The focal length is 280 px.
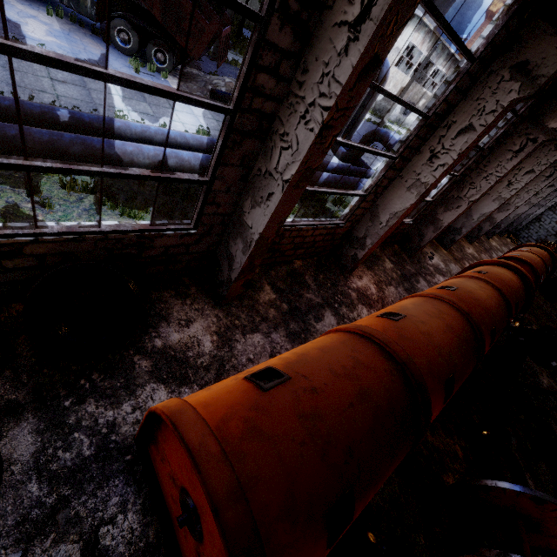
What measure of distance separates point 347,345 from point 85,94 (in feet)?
38.3

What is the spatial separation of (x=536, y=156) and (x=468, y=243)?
6.72 metres

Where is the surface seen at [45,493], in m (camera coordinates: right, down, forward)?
(-2.71, 2.51, 3.25)

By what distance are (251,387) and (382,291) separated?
744 cm

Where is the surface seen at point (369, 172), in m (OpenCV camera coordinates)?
(4.77, -5.54, 14.59)

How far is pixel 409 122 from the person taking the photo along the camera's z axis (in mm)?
43969

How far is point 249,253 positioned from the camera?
16.1 feet

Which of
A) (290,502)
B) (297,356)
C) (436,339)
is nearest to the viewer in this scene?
(290,502)

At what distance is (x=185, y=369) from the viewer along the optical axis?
4762 mm

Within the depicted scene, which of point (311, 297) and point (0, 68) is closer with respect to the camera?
point (311, 297)

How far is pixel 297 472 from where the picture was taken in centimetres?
244

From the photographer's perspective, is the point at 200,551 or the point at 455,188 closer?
the point at 200,551

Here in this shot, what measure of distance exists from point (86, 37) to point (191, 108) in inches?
211

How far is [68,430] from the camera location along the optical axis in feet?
12.1

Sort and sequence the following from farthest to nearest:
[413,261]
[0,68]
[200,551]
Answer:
[413,261], [0,68], [200,551]

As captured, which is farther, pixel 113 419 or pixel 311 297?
pixel 311 297

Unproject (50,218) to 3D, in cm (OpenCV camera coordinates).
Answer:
(-479, -127, 586)

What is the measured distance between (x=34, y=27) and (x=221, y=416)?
16.2 meters

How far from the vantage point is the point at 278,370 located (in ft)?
10.9

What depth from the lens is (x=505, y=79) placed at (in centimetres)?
543

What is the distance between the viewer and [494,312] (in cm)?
689

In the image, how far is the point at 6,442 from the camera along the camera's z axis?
3.34 m

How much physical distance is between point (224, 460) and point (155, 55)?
16832mm
